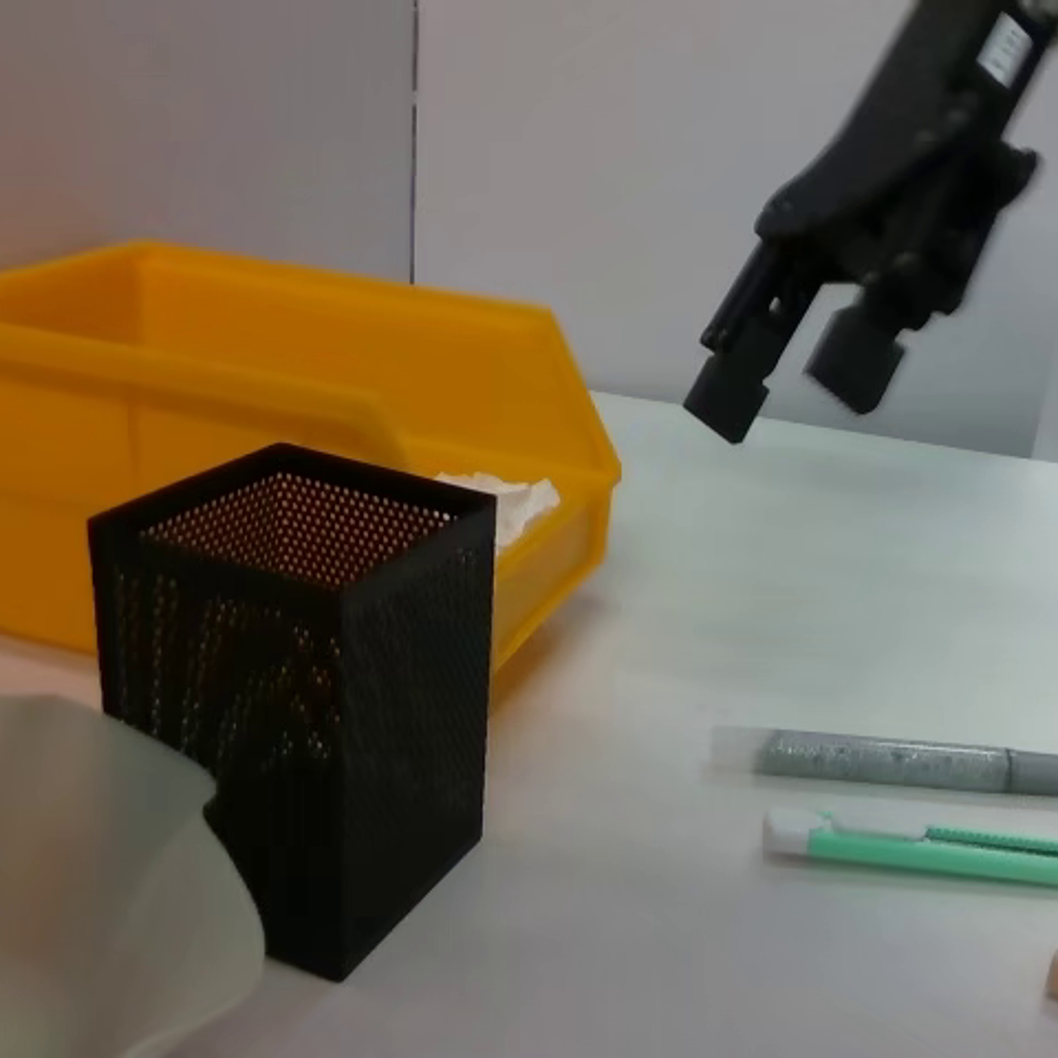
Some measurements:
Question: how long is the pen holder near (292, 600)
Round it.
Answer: 14 centimeters

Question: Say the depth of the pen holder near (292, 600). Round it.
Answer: 30 centimeters

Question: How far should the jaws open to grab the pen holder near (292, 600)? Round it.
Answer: 10 centimeters

